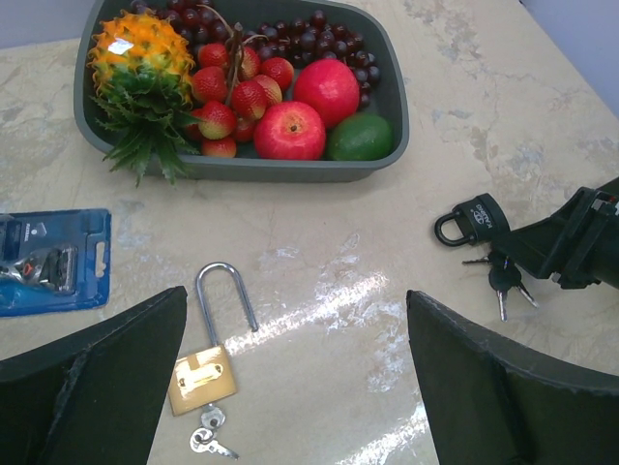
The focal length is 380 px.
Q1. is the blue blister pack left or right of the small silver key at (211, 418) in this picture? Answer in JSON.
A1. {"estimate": "left"}

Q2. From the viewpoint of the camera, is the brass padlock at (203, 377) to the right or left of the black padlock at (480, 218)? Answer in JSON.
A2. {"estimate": "left"}

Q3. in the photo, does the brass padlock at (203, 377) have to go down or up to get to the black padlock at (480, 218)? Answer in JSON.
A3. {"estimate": "up"}

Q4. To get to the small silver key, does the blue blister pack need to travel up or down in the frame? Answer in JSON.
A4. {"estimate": "down"}

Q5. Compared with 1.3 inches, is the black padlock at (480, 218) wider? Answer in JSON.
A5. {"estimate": true}

